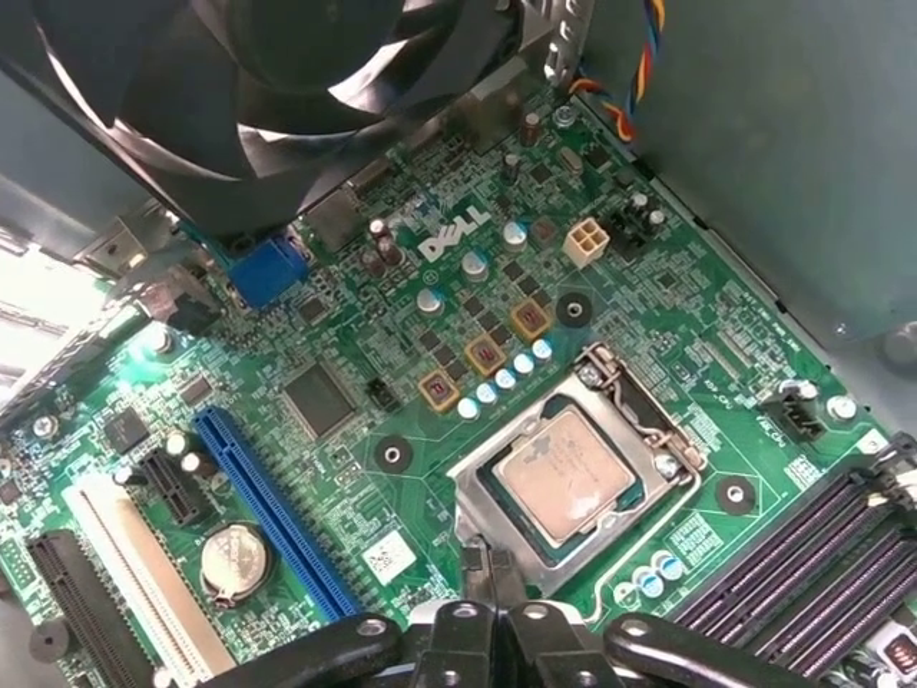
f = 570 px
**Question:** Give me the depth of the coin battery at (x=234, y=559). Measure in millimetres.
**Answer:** roughly 163 mm

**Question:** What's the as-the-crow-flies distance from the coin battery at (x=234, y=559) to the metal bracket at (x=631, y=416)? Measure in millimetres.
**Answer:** roughly 124 mm

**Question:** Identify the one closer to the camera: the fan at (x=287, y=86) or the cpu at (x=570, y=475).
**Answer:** the fan

